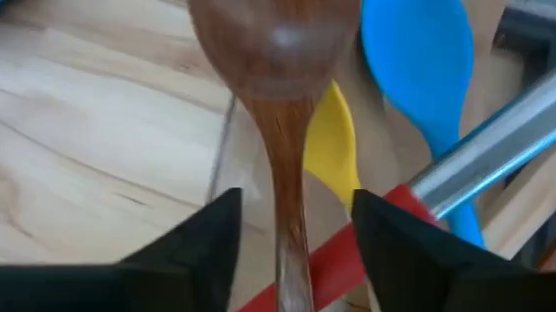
The side offset from the fingertips to the red handle at (332, 255) works out to 1.5 centimeters to the right.
Projected onto the approach axis, the distance from the fingertips to the blue spoon at (416, 48) comes to 3.2 centimeters.
In its own frame, the gripper should go toward the dark wooden spoon at (282, 76) by 0.5 centimeters to the left and 3.9 centimeters up.
In the tool frame, the steel handle at (505, 146) is offset from the fingertips by 6.9 centimeters to the right, 1.8 centimeters up and 0.5 centimeters forward.
The separation between the fingertips and the yellow spoon at (332, 151) measures 3.0 centimeters.
The left/right gap between the gripper fingers and the blue spoon at (416, 48) measures 4.6 centimeters to the right.
According to the wrist camera, the red handle at (332, 255) sits relative to the claw's center line at 2.9 centimeters down.
